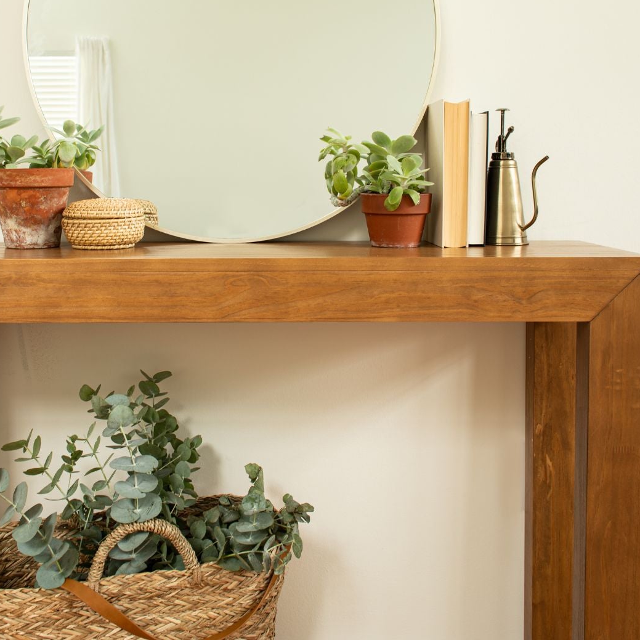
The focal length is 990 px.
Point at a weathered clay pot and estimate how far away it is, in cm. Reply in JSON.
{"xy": [31, 204], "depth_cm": 144.8}
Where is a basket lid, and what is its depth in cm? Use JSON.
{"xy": [105, 209], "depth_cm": 143.7}
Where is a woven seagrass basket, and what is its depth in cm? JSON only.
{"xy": [108, 599], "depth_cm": 136.9}
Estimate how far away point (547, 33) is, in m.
1.60
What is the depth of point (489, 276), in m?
1.29
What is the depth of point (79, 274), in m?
1.30
